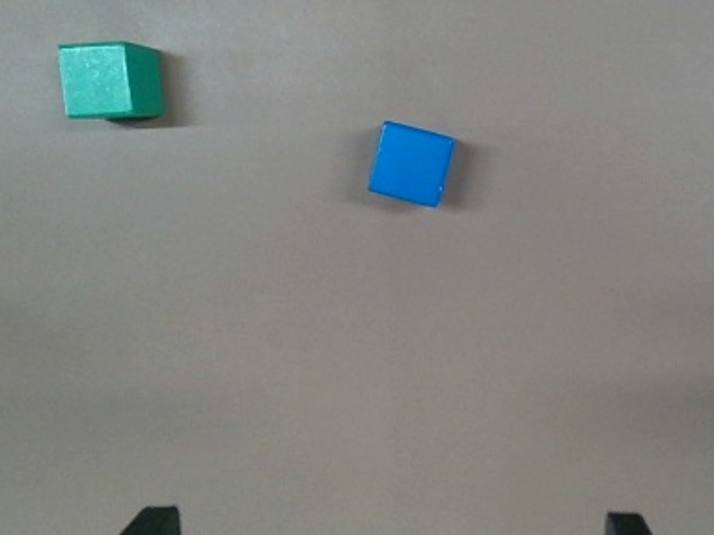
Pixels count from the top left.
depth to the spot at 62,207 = 59.8 centimeters.
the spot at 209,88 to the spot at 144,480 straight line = 32.7 centimeters.
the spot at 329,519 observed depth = 60.6 centimeters.
